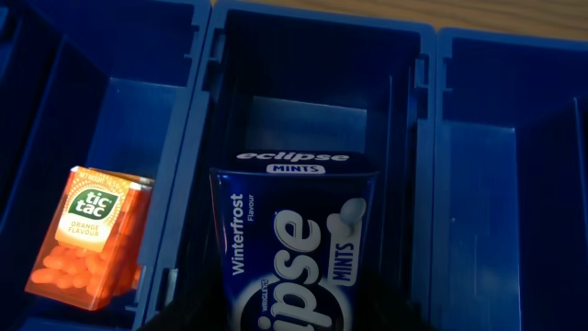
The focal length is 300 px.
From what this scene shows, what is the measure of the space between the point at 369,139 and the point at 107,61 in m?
0.169

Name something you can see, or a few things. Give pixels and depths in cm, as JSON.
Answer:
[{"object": "dark blue mint box", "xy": [294, 248], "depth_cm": 6.5}]

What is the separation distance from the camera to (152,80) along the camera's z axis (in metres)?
0.201

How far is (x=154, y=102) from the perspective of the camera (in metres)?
0.202

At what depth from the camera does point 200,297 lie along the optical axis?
66mm

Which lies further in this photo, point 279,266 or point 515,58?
point 515,58

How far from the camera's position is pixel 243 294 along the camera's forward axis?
0.220 feet

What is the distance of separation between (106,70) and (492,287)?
277mm

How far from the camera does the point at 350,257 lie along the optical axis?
6.6 centimetres

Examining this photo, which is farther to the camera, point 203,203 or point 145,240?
point 203,203

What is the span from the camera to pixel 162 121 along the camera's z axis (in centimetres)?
20.0

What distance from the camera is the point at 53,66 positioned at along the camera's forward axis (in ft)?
0.517

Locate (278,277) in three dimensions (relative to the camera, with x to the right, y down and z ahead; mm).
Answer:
(-3, 24, 66)

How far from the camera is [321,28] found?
136 millimetres

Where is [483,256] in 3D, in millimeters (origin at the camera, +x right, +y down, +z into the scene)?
(119, 54, 185)

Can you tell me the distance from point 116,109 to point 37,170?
6.2 cm

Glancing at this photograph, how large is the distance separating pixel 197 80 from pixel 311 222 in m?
0.087

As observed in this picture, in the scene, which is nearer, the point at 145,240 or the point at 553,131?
the point at 145,240
